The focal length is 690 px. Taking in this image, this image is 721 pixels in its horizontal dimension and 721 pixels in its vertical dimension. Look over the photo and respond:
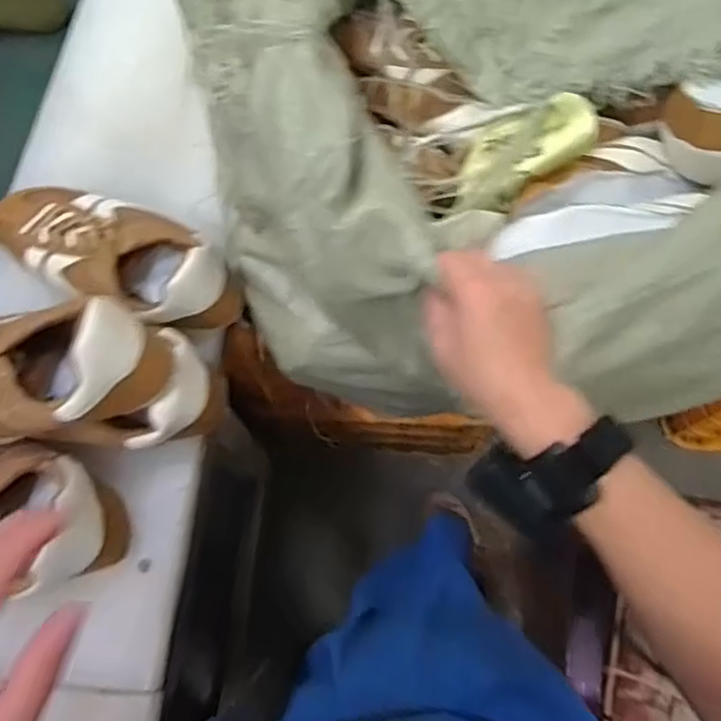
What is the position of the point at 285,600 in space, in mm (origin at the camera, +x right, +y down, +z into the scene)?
(-133, 400, 1350)

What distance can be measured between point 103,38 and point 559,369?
0.658m

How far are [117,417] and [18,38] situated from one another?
0.580 metres

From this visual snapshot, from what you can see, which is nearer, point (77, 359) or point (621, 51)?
point (77, 359)

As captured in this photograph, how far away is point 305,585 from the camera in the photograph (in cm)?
135.1

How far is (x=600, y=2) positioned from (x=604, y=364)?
1.062 feet

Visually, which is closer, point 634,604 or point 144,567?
point 634,604

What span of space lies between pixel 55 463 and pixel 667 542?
1.390ft

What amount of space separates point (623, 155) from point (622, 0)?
0.449 feet

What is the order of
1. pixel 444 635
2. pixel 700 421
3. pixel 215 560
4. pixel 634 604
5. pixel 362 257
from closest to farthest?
pixel 634 604 < pixel 362 257 < pixel 444 635 < pixel 215 560 < pixel 700 421

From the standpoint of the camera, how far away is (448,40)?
565 mm

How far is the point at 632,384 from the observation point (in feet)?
1.678

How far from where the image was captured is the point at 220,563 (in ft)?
3.639

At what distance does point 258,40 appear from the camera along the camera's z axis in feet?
1.642

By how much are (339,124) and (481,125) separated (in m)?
0.178

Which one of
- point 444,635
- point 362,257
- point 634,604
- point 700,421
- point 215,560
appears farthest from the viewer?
point 700,421

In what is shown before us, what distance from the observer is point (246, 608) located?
49.50 inches

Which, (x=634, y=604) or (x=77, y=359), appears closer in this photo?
(x=634, y=604)

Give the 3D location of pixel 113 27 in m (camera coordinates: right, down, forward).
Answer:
(-0.303, -0.407, 0.766)

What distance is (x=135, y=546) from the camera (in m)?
0.584

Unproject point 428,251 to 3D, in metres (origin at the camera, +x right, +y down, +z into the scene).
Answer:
(0.045, -0.075, 0.445)

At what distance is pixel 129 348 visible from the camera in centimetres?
50.6

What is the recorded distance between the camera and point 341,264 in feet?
1.552
